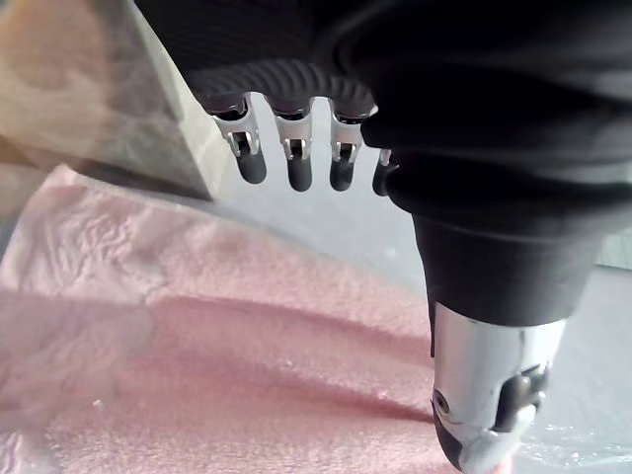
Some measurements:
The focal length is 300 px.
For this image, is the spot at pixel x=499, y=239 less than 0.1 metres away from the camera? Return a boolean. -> true
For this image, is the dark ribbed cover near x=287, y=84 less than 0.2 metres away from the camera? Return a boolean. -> true
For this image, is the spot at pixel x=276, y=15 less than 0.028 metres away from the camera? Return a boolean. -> false
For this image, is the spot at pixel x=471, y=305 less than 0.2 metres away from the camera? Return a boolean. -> true
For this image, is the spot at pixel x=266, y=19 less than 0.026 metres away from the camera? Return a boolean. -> false
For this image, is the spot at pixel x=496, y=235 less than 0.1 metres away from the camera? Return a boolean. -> true
